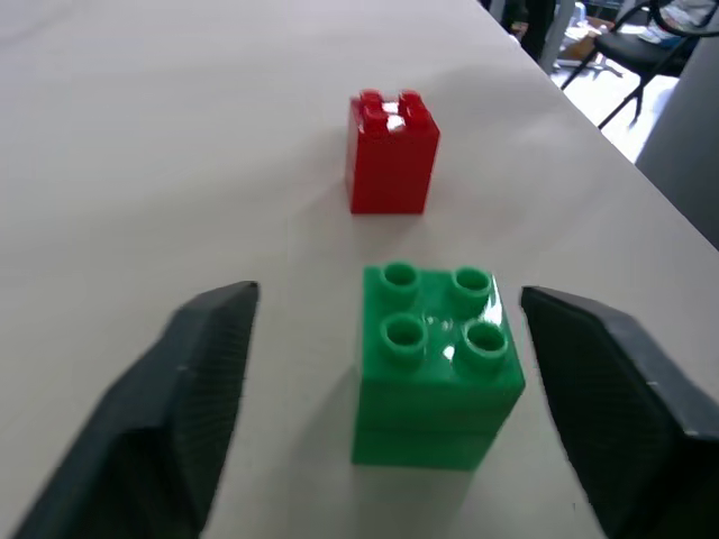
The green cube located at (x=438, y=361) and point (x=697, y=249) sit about 15 centimeters from each other.
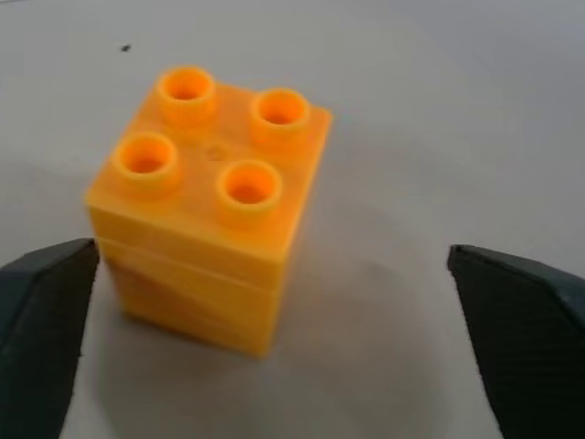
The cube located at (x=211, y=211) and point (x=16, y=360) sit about 4 centimeters from each other.
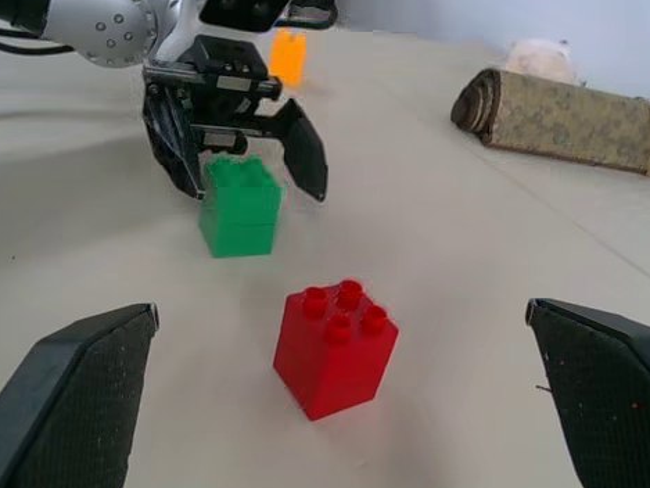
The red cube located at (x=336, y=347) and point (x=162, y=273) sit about 11 centimeters from each other.
